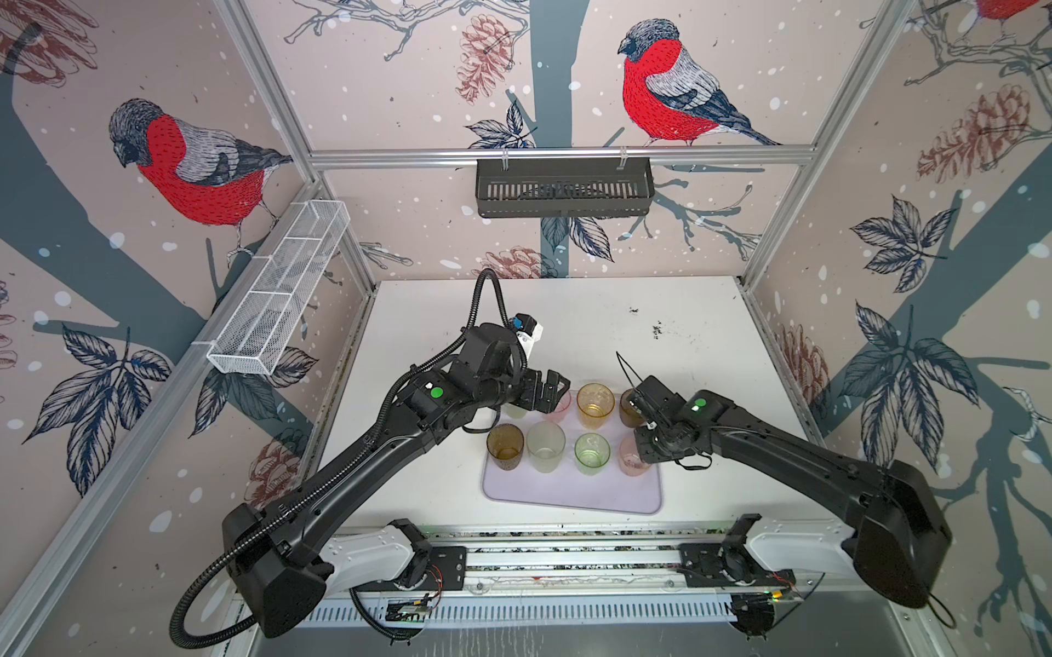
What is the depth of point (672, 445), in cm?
64.9
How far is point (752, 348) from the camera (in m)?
1.081
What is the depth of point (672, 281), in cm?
124.8
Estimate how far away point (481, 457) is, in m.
0.877
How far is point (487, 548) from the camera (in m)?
0.777
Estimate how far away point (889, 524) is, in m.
0.395
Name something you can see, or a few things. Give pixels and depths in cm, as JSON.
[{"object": "tall pale green glass", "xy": [545, 439], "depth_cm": 81.6}, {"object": "olive amber textured glass", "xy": [506, 444], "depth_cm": 85.4}, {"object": "small bright green glass", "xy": [592, 450], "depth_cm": 87.4}, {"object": "pink faceted glass", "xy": [567, 401], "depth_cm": 88.1}, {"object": "pale pink textured glass", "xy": [632, 463], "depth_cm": 86.5}, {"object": "yellow faceted glass", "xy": [593, 403], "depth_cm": 94.1}]
